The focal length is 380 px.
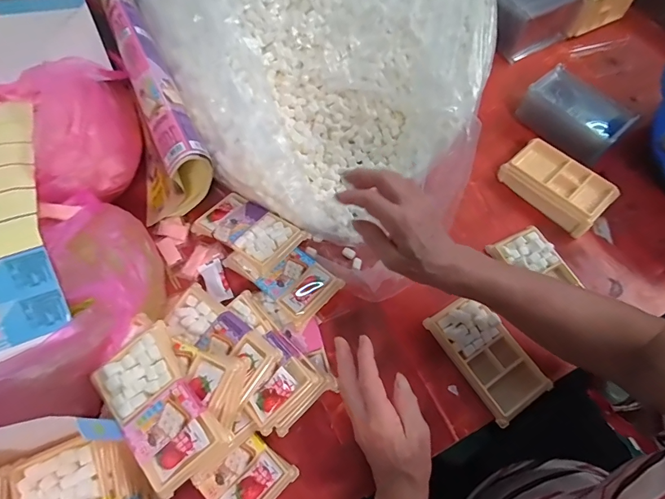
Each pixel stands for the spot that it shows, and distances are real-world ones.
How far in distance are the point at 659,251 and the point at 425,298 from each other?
340 mm

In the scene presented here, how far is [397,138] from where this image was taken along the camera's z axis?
56.4 centimetres

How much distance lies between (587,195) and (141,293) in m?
0.579

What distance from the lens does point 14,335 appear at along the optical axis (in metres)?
0.378

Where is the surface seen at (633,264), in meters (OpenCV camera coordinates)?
(0.409, 0.020, 0.499)

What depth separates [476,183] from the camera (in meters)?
0.556

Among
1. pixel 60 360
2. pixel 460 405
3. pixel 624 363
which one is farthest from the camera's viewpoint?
pixel 460 405

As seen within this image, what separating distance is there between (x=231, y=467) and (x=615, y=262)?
53.3 cm

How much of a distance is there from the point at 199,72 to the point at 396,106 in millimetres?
273

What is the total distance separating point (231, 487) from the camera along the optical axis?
1.262 ft

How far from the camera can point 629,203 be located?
528mm

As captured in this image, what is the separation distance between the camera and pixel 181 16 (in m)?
0.507

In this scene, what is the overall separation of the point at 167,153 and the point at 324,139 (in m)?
0.227

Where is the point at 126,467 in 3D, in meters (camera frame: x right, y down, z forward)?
(-0.191, 0.203, 0.371)

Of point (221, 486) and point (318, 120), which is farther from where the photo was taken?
point (318, 120)

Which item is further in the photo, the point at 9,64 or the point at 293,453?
the point at 9,64

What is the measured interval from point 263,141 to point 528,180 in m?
0.361

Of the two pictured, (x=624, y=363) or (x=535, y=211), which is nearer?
(x=624, y=363)

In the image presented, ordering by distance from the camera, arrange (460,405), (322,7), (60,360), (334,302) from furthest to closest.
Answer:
(322,7) → (334,302) → (460,405) → (60,360)

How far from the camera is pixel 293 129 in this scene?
0.542 meters

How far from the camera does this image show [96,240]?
15.93 inches

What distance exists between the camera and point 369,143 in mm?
571

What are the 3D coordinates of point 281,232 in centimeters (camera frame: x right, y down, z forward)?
(-6.3, -2.2, 48.8)
